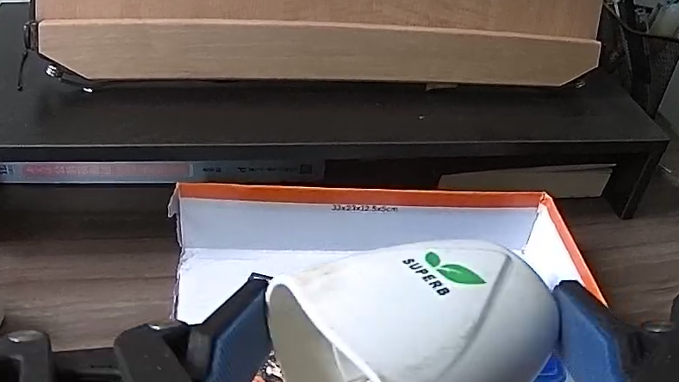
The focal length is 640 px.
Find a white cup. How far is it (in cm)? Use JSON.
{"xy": [406, 349], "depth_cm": 11.1}
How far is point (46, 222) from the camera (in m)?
0.358
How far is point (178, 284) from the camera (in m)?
0.346
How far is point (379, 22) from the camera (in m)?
0.408
